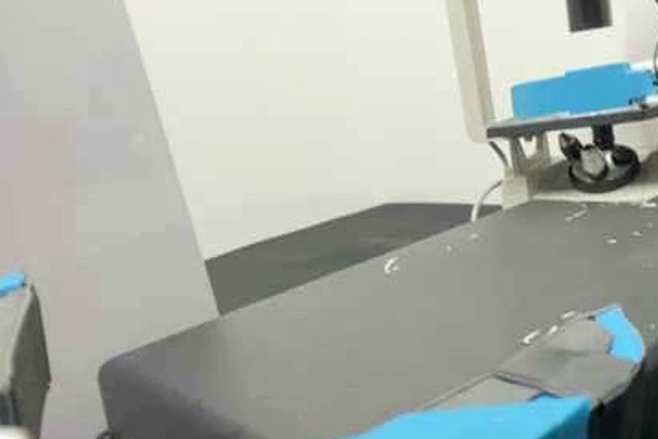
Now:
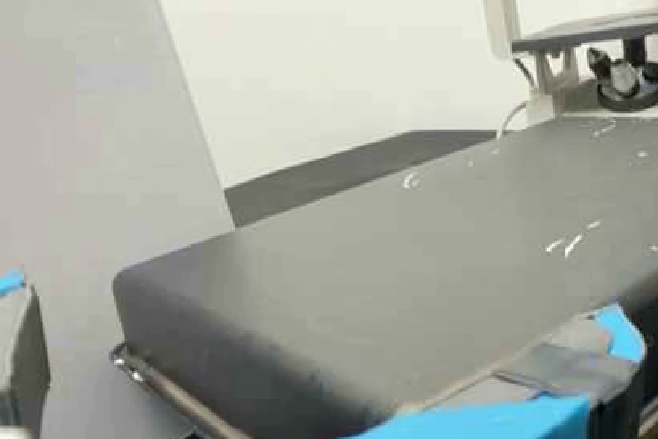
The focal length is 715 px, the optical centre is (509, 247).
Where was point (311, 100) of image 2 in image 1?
[289, 175]
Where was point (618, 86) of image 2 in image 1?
[588, 169]
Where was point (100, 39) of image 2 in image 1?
[97, 137]
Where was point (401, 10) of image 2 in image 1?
[379, 90]
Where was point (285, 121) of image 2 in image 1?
[263, 196]
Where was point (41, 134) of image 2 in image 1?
[36, 228]
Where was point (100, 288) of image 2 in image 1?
[85, 377]
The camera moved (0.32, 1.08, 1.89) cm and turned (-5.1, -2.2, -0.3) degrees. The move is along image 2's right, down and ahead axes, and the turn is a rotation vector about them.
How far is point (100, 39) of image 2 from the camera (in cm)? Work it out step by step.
In image 1: (97, 137)
Lens distortion: too large to triangulate
Estimated depth ≈ 35.5 cm
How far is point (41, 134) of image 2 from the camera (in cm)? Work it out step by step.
In image 1: (36, 228)
Lens distortion: too large to triangulate
Estimated depth ≈ 33.8 cm
